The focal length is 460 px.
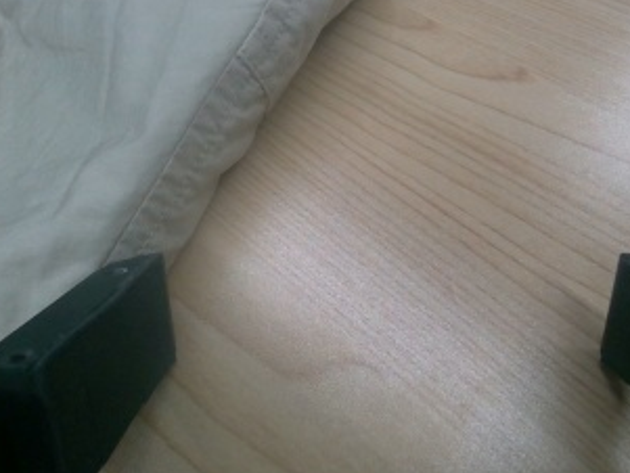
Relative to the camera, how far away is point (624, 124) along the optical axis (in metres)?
0.119

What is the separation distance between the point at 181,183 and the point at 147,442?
0.051 metres

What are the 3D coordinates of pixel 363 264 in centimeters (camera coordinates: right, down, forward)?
(1.1, 0.6, 10.4)

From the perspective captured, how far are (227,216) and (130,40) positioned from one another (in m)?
0.043

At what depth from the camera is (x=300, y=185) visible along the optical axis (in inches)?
4.57

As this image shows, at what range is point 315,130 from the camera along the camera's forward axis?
0.124 meters

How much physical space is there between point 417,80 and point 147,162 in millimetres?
81

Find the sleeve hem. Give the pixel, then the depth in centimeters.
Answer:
(210, 147), 9.8 centimeters

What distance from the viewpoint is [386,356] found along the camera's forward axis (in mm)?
94

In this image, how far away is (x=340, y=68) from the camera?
0.443 feet

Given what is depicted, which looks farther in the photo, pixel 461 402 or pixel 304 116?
pixel 304 116

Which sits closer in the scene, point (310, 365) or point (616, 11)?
point (310, 365)

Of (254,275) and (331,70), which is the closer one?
(254,275)

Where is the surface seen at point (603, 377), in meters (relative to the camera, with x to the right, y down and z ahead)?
(0.060, 0.029, 0.089)

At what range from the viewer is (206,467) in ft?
0.284

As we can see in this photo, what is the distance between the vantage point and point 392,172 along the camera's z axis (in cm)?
11.6

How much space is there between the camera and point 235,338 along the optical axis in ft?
0.322

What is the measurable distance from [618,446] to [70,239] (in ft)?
0.359
